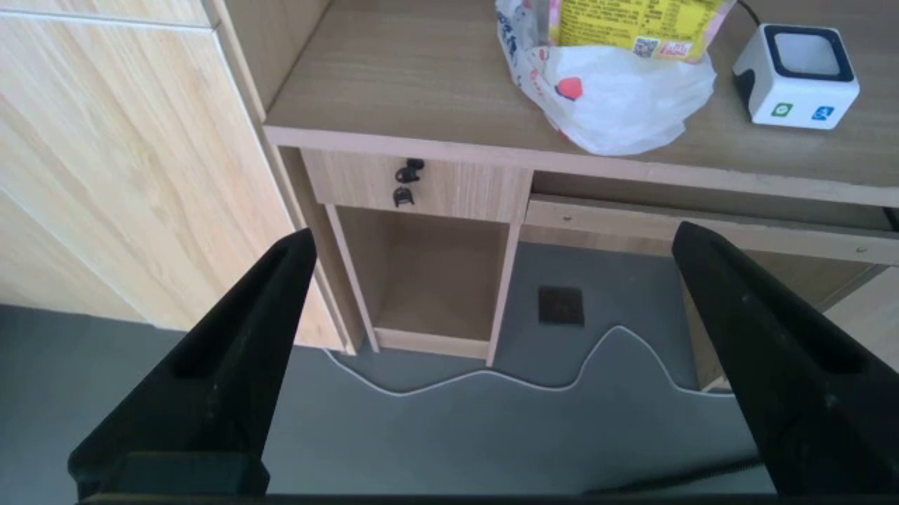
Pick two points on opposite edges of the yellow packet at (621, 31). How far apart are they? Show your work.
True size ≈ 16.0 cm
Opposite edges: (549, 31), (717, 31)
Size in the image = 717 - 549 = 168 px
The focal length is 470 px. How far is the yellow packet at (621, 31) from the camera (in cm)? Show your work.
Distance = focal length * true size / size in the image = 470 * 16.0 / 168 = 44.8 cm
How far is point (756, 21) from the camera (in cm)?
64.8
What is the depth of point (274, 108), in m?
0.546
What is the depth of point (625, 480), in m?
0.968
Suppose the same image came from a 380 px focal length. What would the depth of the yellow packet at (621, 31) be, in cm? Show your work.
Distance = focal length * true size / size in the image = 380 * 16.0 / 168 = 36.2 cm
